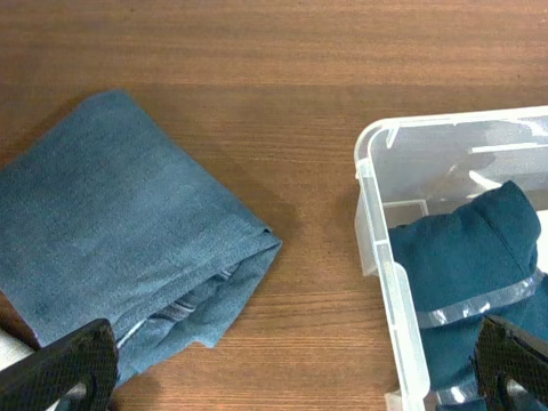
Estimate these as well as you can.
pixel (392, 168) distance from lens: 310 mm.
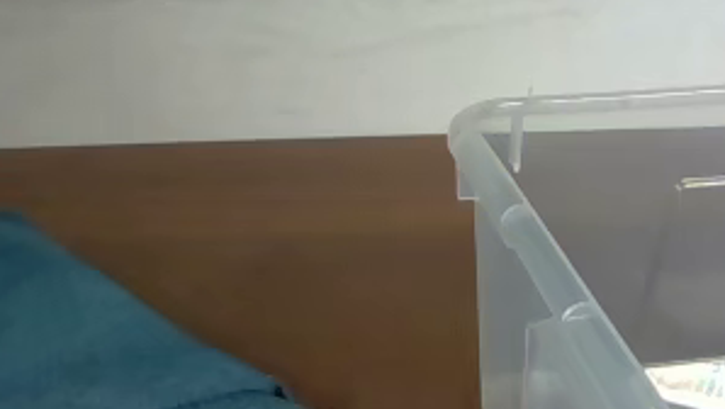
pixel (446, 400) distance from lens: 363 mm.
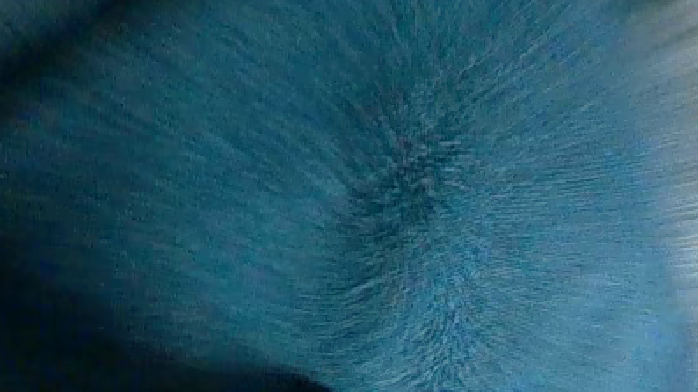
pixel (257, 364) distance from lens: 93 mm.
